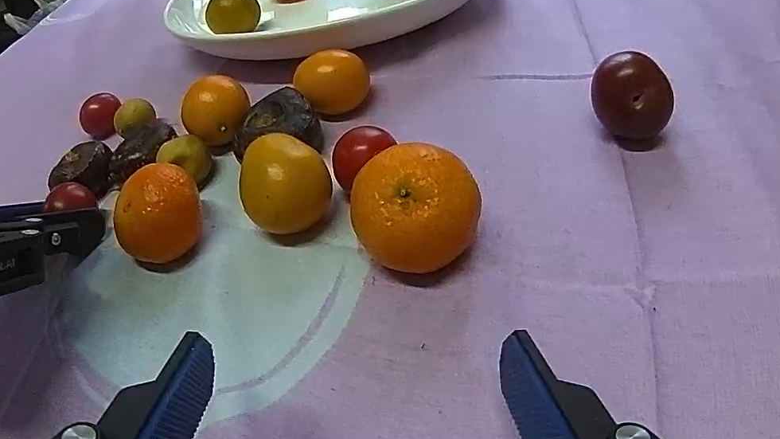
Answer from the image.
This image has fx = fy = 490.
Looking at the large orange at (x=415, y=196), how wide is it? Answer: 44 millimeters
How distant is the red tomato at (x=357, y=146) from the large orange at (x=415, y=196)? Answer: 47 millimeters
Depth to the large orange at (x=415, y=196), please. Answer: 156 millimeters
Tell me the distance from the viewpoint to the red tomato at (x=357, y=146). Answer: 194 millimeters
